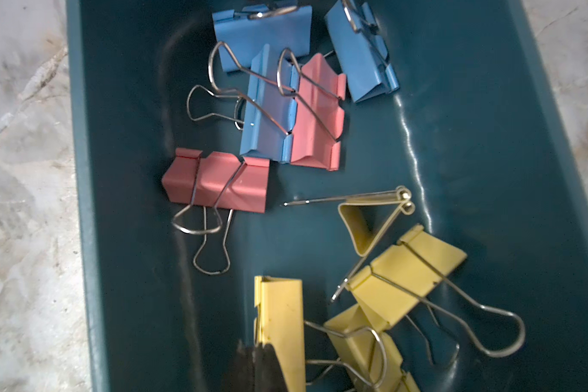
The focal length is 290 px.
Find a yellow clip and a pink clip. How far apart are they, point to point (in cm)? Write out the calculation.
Yellow clip: pixel (279, 301), depth ≈ 12.0 cm
Pink clip: pixel (245, 196), depth ≈ 13.9 cm
Gap across the image ≈ 4.4 cm
Depth gap = 13.9 − 12.0 = 1.9 cm
Total distance = √(gap across the image² + depth gap²) = √(4.4² + 1.9²) = 4.8 cm
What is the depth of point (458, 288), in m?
0.144
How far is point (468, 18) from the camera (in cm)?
12.1
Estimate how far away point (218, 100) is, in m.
0.165
